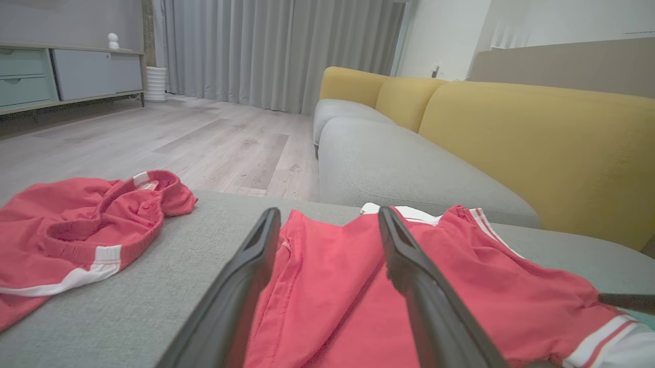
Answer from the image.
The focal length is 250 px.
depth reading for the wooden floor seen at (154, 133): 174 cm
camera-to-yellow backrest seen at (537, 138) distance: 76 cm
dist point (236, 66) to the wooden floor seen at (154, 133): 200 cm
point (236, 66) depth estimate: 328 cm
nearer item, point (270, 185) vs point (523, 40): point (270, 185)
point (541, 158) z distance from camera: 74 cm
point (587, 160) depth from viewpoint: 61 cm
